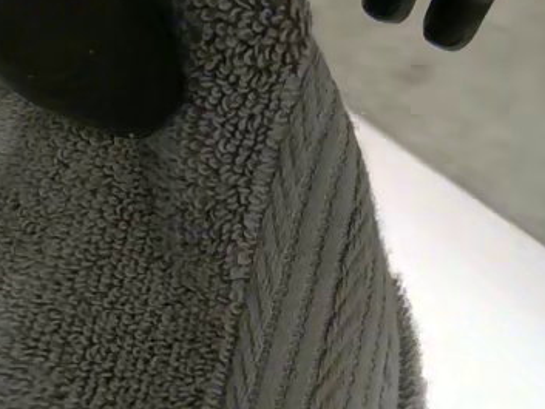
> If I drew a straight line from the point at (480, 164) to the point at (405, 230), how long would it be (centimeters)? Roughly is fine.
20 centimeters.
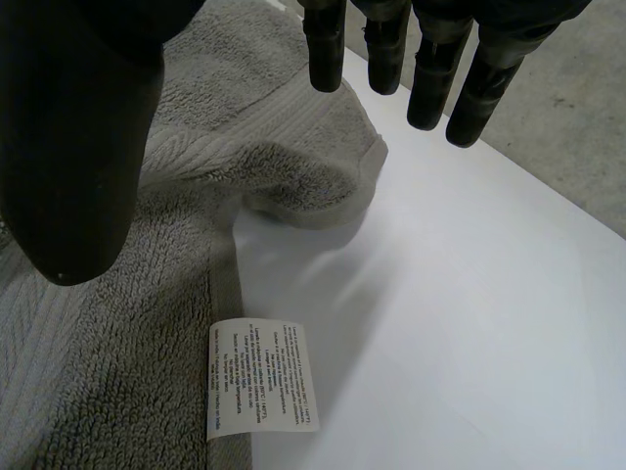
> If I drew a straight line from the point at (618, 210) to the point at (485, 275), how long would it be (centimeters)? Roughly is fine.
45 centimeters.
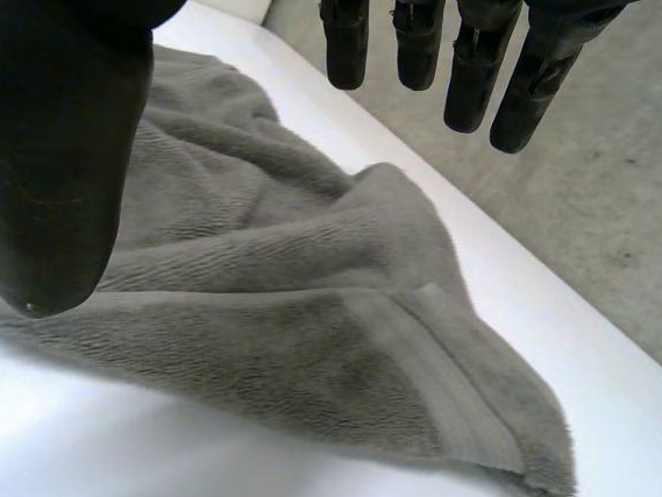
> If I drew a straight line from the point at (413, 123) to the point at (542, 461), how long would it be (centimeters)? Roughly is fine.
60 centimeters.
